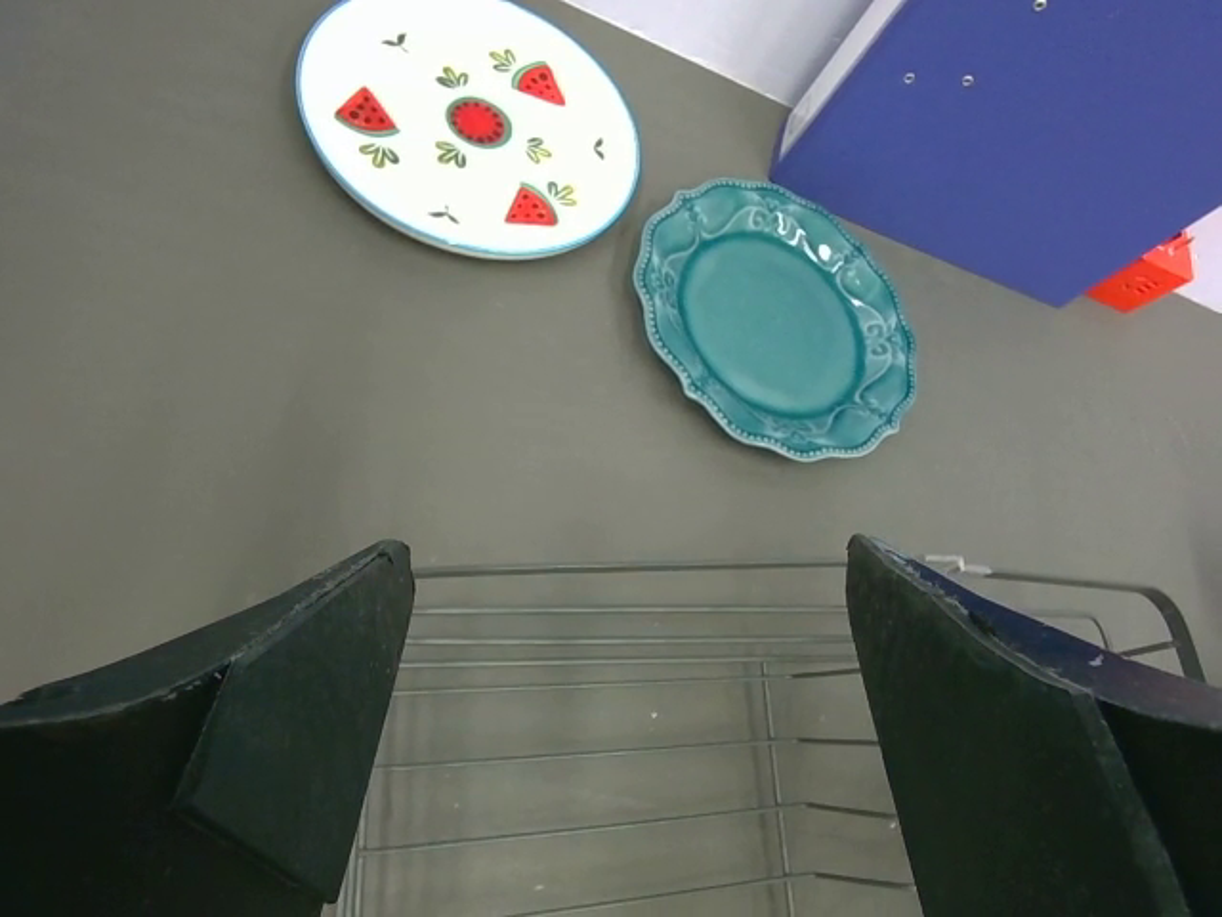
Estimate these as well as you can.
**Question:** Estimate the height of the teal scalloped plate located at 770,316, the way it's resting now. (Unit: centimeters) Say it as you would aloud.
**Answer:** two centimetres

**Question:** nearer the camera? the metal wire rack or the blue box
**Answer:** the metal wire rack

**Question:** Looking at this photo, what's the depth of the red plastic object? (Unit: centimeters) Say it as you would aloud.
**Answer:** sixty-one centimetres

